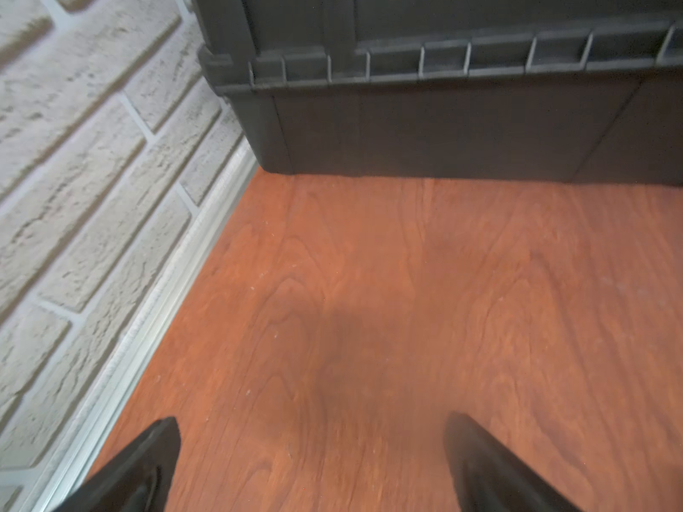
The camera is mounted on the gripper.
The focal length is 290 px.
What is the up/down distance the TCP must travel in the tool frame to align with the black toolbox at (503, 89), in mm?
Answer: 97 up
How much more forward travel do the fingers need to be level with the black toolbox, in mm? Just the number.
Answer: 150
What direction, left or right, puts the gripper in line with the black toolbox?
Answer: right
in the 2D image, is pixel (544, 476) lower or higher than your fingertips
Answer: lower
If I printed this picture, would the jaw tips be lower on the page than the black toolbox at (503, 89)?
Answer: yes
